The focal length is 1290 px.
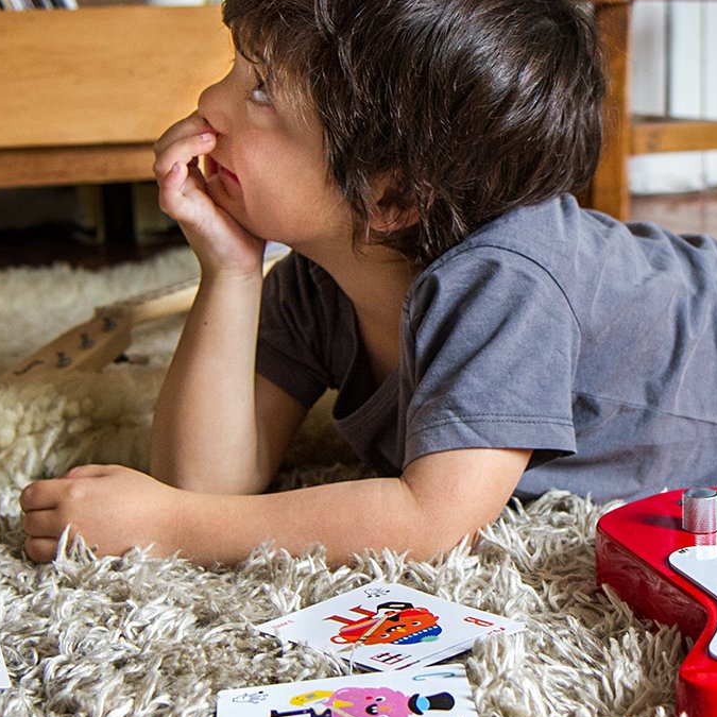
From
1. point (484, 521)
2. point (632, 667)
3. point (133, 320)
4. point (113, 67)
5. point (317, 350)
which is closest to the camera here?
point (632, 667)

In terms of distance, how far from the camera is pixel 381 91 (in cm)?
90

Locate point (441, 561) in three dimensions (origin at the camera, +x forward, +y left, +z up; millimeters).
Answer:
(879, -56, -138)

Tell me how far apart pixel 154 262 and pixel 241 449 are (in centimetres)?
113

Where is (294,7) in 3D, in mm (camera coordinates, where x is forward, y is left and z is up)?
(920, 46, 250)

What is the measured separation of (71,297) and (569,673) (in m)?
1.32

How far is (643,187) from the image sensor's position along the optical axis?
2879 millimetres

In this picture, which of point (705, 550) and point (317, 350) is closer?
point (705, 550)

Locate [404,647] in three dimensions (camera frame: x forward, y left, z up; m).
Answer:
(0.76, -0.03, -0.17)

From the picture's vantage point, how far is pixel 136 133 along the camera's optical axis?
1.90 metres

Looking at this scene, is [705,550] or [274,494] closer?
[705,550]

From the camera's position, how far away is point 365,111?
0.91 metres

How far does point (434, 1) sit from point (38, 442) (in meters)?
0.52

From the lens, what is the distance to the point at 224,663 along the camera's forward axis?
0.76 m

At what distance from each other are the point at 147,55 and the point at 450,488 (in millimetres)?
1186

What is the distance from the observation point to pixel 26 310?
1.82m

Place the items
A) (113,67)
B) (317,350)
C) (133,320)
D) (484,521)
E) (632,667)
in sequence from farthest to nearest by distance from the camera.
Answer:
(113,67), (133,320), (317,350), (484,521), (632,667)

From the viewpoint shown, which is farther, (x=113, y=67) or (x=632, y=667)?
(x=113, y=67)

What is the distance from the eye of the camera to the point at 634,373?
3.23ft

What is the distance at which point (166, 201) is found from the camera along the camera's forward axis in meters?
0.99

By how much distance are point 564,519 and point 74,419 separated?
18.3 inches

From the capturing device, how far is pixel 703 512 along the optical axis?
80 cm

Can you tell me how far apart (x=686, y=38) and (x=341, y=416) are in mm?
1976
